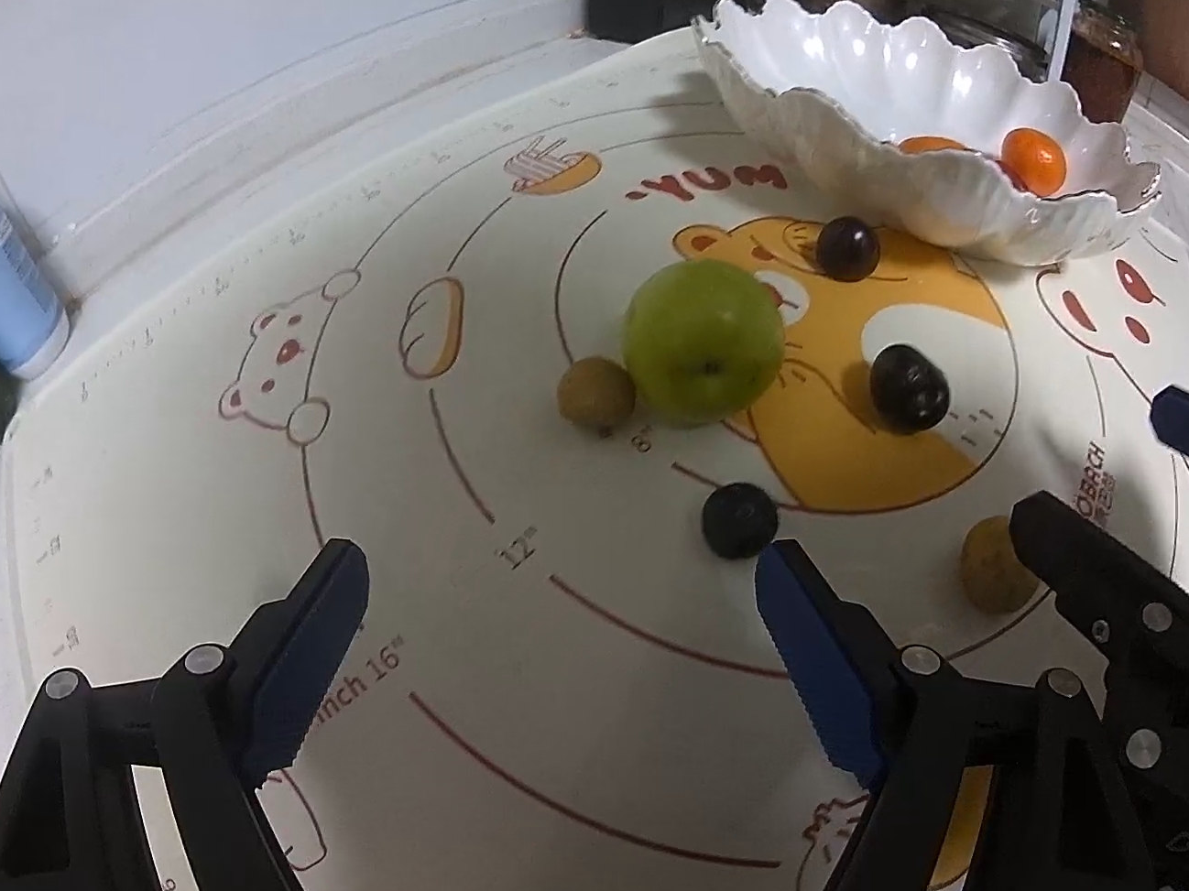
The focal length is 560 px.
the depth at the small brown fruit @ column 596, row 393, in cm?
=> I'd estimate 16.4 centimetres.
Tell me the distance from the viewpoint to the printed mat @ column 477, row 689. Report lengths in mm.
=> 129 millimetres, roughly.
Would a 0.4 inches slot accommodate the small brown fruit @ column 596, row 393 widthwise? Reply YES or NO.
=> NO
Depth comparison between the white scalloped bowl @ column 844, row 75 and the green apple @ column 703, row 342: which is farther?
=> The more distant is the white scalloped bowl.
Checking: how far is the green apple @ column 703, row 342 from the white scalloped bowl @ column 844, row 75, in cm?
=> Roughly 31.7 centimetres in a straight line.
